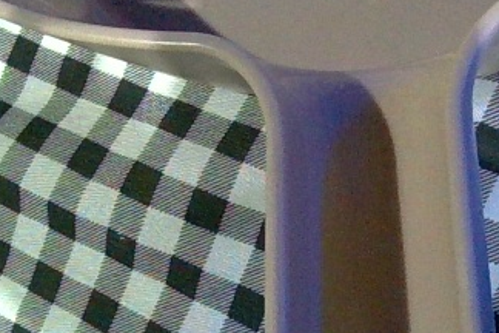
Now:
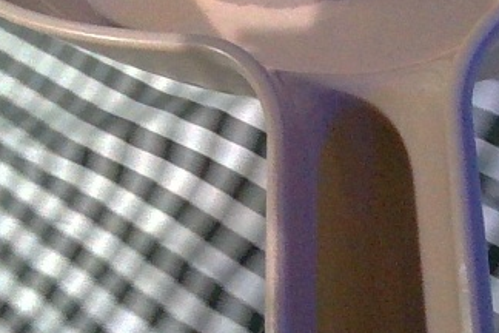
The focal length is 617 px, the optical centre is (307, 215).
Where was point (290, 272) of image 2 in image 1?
moved
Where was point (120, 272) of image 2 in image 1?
out of view
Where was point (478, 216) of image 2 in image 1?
moved
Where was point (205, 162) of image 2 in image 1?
out of view
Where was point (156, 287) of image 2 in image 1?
out of view
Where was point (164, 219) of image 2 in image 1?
out of view
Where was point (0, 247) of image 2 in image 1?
out of view
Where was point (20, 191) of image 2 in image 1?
out of view
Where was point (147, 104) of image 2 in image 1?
out of view
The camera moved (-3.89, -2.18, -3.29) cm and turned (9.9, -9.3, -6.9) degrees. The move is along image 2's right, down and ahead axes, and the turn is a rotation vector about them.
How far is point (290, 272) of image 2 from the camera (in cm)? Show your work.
Match in image 1: it moved, so can't triangulate
Estimated depth ≈ 8.1 cm
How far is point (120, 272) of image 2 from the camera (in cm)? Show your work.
Match in image 1: out of view, so can't triangulate
Estimated depth ≈ 24.9 cm
